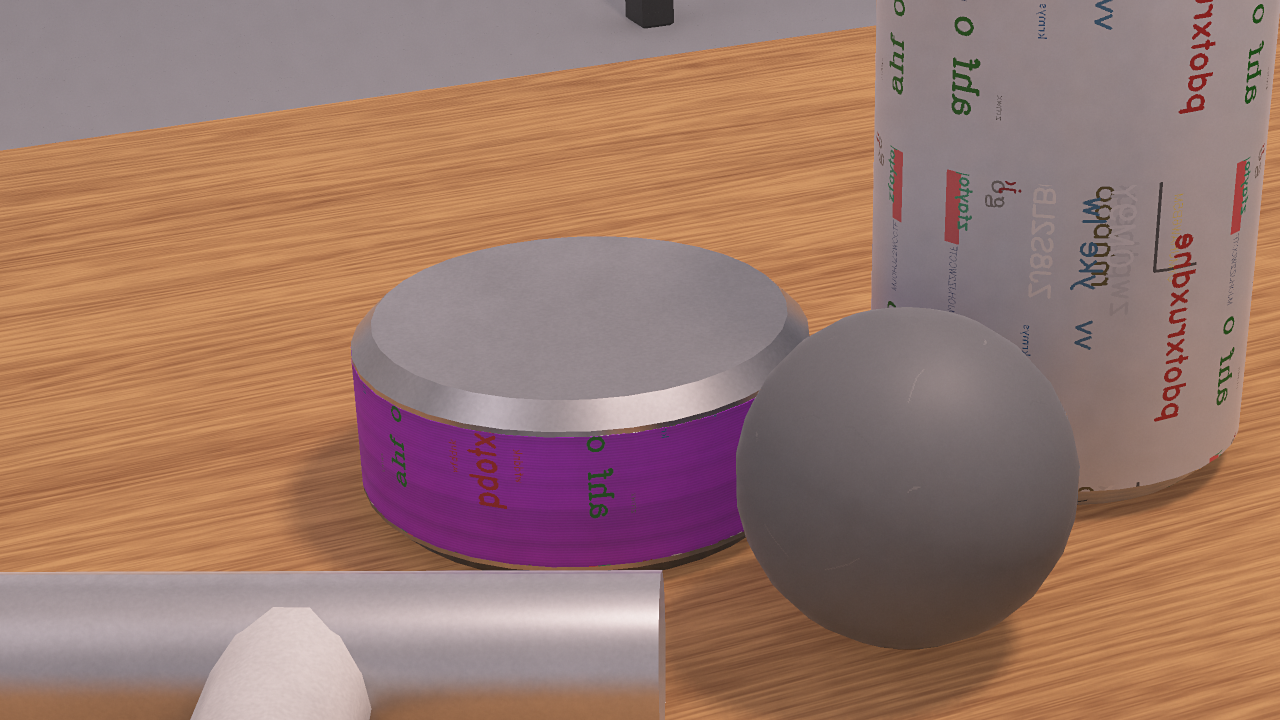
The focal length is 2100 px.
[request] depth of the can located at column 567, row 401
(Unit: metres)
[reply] 0.354 metres
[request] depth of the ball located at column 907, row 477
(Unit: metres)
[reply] 0.314 metres
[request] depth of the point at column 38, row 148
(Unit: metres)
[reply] 0.598 metres
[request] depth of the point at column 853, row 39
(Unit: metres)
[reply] 0.677 metres
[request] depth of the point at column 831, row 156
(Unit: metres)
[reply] 0.572 metres
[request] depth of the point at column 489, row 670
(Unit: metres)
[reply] 0.308 metres
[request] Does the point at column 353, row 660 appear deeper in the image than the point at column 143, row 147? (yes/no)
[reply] No
